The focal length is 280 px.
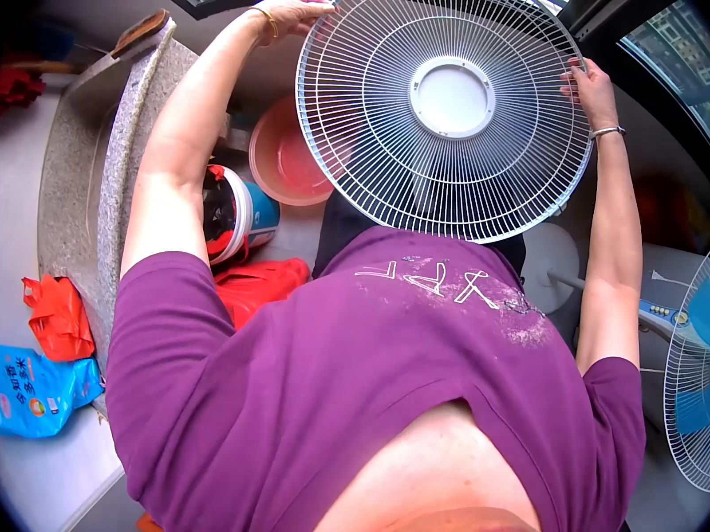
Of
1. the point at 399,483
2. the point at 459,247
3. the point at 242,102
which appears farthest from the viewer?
the point at 242,102

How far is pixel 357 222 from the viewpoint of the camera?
45.2cm

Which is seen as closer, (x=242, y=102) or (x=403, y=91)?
(x=403, y=91)

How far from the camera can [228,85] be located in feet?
0.74

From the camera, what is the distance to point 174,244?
0.17 m

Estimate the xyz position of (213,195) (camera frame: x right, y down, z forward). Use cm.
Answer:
(-40.0, -20.0, 68.5)

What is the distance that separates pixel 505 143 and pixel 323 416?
43.6 cm

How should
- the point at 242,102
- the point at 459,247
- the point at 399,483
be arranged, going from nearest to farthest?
the point at 399,483, the point at 459,247, the point at 242,102

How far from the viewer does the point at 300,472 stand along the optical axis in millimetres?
105

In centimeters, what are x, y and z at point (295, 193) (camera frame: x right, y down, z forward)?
(-23.3, -28.1, 102.5)

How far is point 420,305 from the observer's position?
19.6cm

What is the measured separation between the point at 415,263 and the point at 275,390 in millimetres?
171

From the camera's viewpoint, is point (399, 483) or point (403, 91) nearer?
point (399, 483)

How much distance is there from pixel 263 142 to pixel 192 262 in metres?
0.88

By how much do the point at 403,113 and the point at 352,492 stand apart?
439 mm

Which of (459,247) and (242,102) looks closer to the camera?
(459,247)

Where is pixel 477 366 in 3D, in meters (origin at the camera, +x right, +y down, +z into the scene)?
(0.085, 0.070, 0.167)

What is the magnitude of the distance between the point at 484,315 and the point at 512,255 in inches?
12.30

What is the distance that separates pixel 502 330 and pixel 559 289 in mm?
956

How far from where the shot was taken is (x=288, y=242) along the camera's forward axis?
109.7cm

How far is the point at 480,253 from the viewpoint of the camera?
1.121 ft

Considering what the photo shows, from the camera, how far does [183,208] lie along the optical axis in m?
0.20

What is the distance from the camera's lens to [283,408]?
0.13 metres
